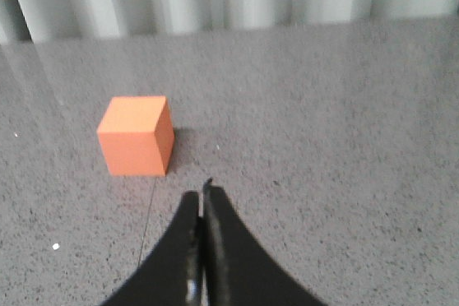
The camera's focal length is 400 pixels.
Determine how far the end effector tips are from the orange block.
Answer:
~11.4 inches
